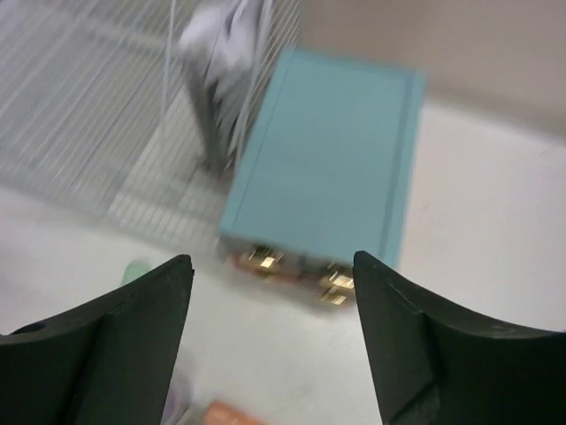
- farther from lens, pixel x=240, y=399 or pixel x=441, y=44: Pixel x=441, y=44.
- pixel x=225, y=181 distance to camera: 0.482 m.
- measured depth of pixel x=280, y=318: 0.424 m.
- pixel x=158, y=390 depth estimate: 0.108 m.
- closer to viewer pixel x=61, y=298 vs pixel x=295, y=208: Pixel x=295, y=208.
